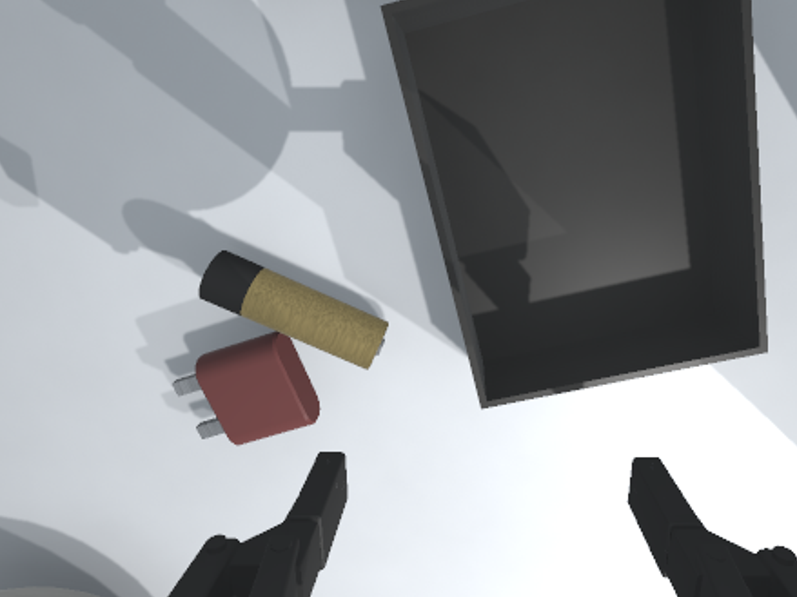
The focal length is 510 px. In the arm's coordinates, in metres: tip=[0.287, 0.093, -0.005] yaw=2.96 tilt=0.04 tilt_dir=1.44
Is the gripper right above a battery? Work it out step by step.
Battery: at (293, 309)
Going straight down, the gripper lands at: (479, 374)
Gap right in the picture ≈ -0.072 m
Gap up in the picture ≈ 0.037 m
Picture right, in the arm's axes = (cos(yaw), sin(yaw)) = (cos(2.96), sin(2.96)) = (-0.984, 0.181)
Picture up, in the arm's axes = (-sin(yaw), cos(yaw)) = (-0.181, -0.984)
Move = gap right × picture right + gap up × picture up = -0.072 × (-0.984, 0.181) + 0.037 × (-0.181, -0.984) = (0.064, -0.049) m
New position = tip + move = (0.287, 0.093) + (0.064, -0.049) = (0.351, 0.044) m
Distance to move = √(0.064² + (-0.049)²) = 0.081 m
Lined up (within 0.02 m)? 0.081 ≥ 0.02, so no
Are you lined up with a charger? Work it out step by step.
Charger: at (253, 389)
Going straight down, the gripper lands at: (479, 374)
Gap right in the picture ≈ -0.092 m
Gap up in the picture ≈ 0.001 m
Picture right, in the arm's axes = (cos(yaw), sin(yaw)) = (cos(2.96), sin(2.96)) = (-0.984, 0.181)
Picture up, in the arm's axes = (-sin(yaw), cos(yaw)) = (-0.181, -0.984)
Move = gap right × picture right + gap up × picture up = -0.092 × (-0.984, 0.181) + 0.001 × (-0.181, -0.984) = (0.090, -0.018) m
New position = tip + move = (0.287, 0.093) + (0.090, -0.018) = (0.377, 0.075) m
Distance to move = √(0.090² + (-0.018)²) = 0.092 m
Lined up (within 0.02 m)? 0.092 ≥ 0.02, so no
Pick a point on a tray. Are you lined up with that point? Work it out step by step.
Tray: at (594, 158)
Going straight down, the gripper lands at: (479, 374)
Gap right in the picture ≈ 0.040 m
Gap up in the picture ≈ 0.091 m
Picture right, in the arm's axes = (cos(yaw), sin(yaw)) = (cos(2.96), sin(2.96)) = (-0.984, 0.181)
Picture up, in the arm's axes = (-sin(yaw), cos(yaw)) = (-0.181, -0.984)
Move = gap right × picture right + gap up × picture up = 0.040 × (-0.984, 0.181) + 0.091 × (-0.181, -0.984) = (-0.056, -0.082) m
New position = tip + move = (0.287, 0.093) + (-0.056, -0.082) = (0.231, 0.011) m
Distance to move = √((-0.056)² + (-0.082)²) = 0.099 m
Lined up (within 0.02 m)? 0.099 ≥ 0.02, so no
